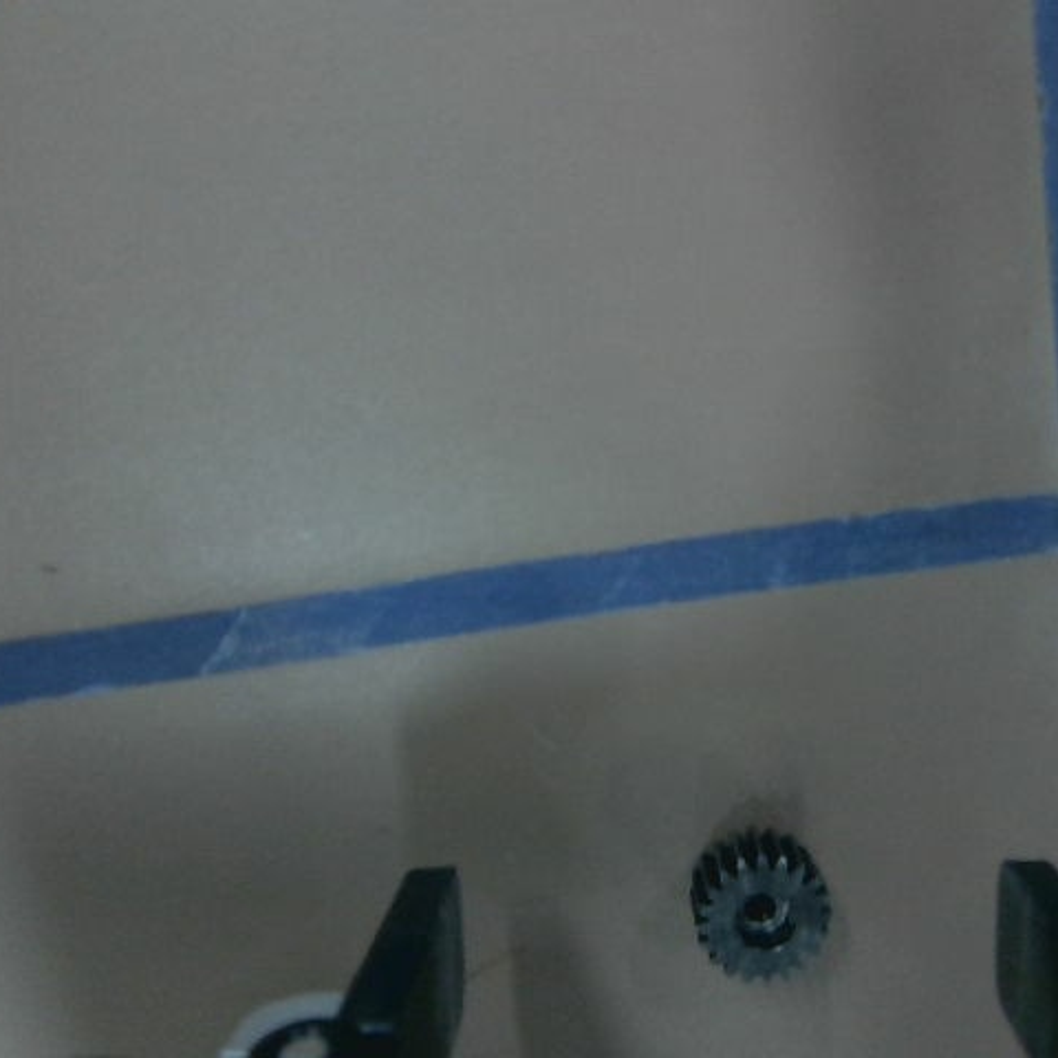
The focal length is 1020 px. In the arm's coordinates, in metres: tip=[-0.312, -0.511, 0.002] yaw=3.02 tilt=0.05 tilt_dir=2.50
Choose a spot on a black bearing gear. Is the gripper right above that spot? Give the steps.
Black bearing gear: pixel (759, 893)
Spot straight below the gripper: (721, 889)
Error right in the picture ≈ 0.006 m
Error up in the picture ≈ -0.001 m
Picture right, in the arm's axes = (cos(yaw), sin(yaw)) = (cos(3.02), sin(3.02)) = (-0.993, 0.121)
Picture up, in the arm's axes = (-sin(yaw), cos(yaw)) = (-0.121, -0.993)
Move = error right · picture right + error up · picture up = 0.006 · (-0.993, 0.121) + (-0.001) · (-0.121, -0.993) = (-0.006, 0.002) m
Goal = tip + move = (-0.312, -0.511) + (-0.006, 0.002) = (-0.318, -0.509) m
Distance to move = √((-0.006)² + 0.002²) = 0.006 m
Lined up (within 0.02 m)? 0.006 < 0.02, so yes
